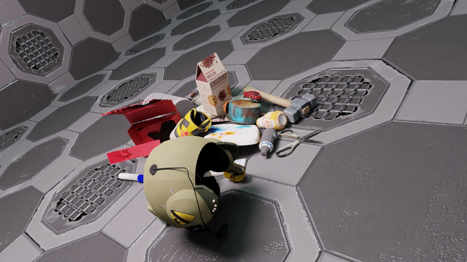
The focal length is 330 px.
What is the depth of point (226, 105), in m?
1.293
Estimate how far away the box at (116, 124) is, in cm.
119.1
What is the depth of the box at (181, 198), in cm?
98.7
